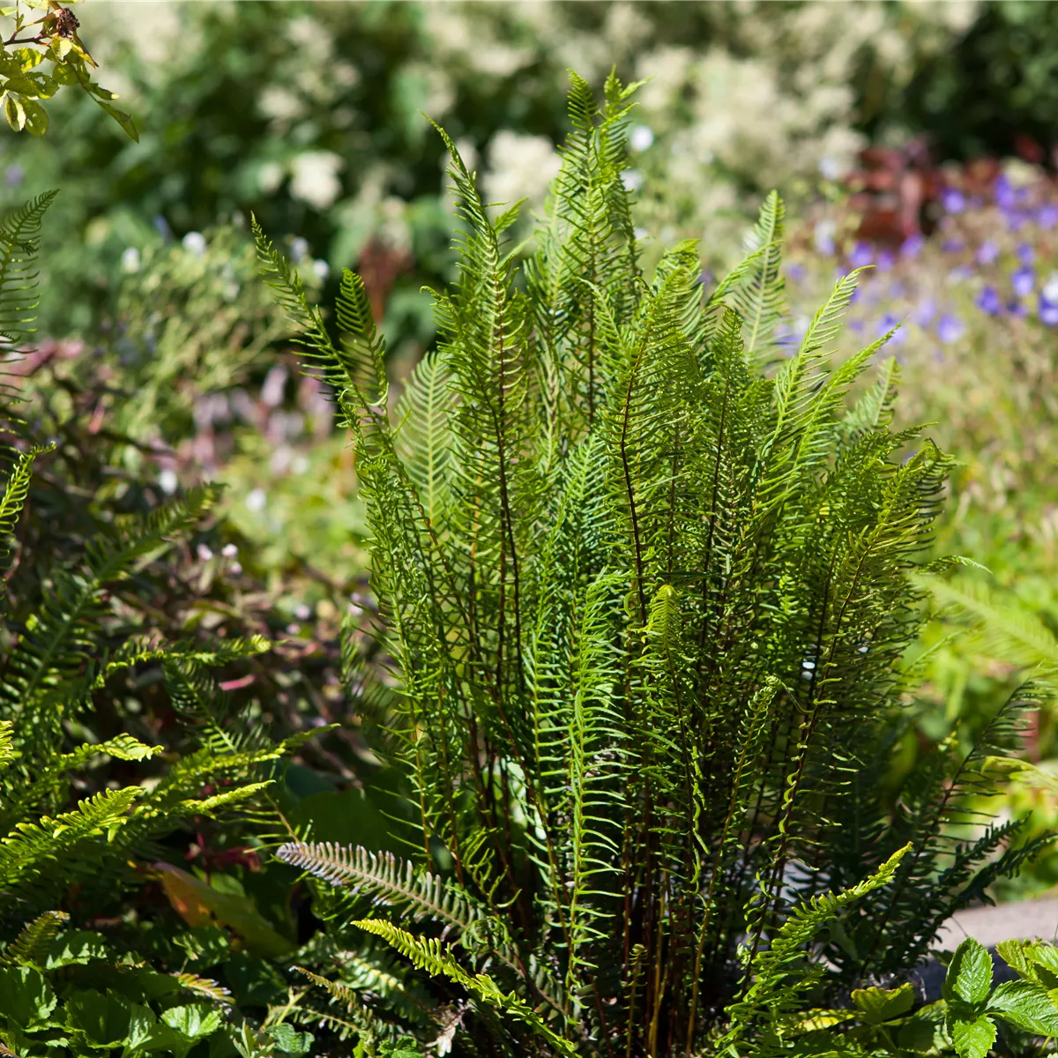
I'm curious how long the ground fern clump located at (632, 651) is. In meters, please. 0.556 metres
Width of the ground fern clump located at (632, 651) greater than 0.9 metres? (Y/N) N
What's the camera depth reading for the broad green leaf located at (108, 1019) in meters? 1.119 metres
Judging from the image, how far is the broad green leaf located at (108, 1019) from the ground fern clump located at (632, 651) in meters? 0.363 metres
